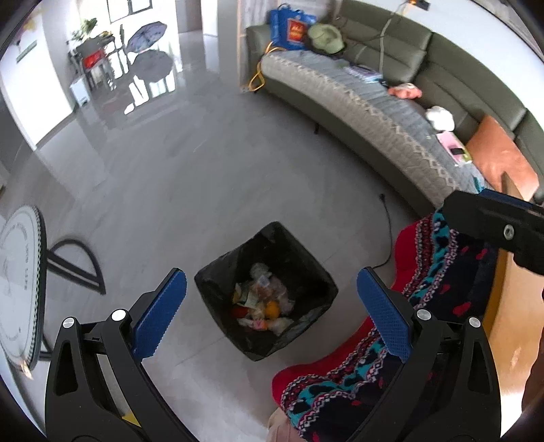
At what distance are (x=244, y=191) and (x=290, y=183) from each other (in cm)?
23.1

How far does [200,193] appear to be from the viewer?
981 millimetres

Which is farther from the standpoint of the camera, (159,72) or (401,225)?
(159,72)

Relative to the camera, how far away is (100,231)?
2.714 feet

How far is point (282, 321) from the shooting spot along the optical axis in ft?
2.197

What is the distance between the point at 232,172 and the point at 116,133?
1.132 metres

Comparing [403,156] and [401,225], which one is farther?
[401,225]

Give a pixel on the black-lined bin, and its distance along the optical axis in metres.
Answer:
(266,292), 0.706 metres

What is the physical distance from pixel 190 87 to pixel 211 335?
1947mm

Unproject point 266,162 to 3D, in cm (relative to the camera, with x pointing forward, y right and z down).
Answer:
(110.1, -3.9, -29.0)

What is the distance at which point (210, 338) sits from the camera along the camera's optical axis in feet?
2.187

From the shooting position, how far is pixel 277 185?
3.381ft

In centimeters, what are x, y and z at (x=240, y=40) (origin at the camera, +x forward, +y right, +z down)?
(104.1, -22.1, -118.9)

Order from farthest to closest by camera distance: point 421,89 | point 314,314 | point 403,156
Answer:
point 421,89 → point 403,156 → point 314,314

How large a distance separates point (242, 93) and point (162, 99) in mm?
753

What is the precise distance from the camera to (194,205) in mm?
944

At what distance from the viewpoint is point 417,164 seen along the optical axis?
69.4 centimetres

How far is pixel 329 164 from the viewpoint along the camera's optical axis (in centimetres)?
112.4
